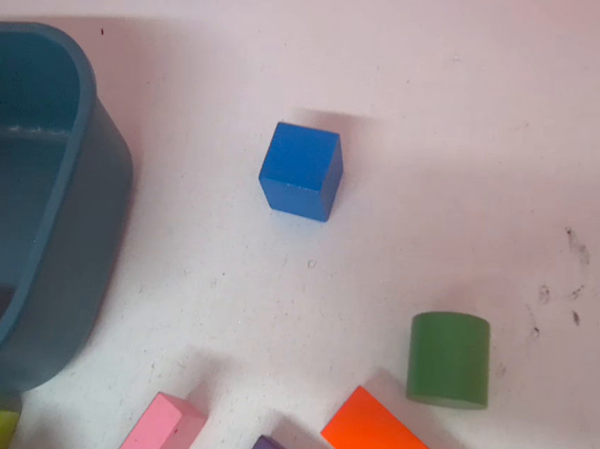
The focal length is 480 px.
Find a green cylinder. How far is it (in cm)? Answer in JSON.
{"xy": [450, 337], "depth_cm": 18.1}
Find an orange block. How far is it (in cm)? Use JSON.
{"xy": [370, 437], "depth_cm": 19.1}
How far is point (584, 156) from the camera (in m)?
0.222
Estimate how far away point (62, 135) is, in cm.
28.4
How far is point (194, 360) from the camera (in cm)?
22.8
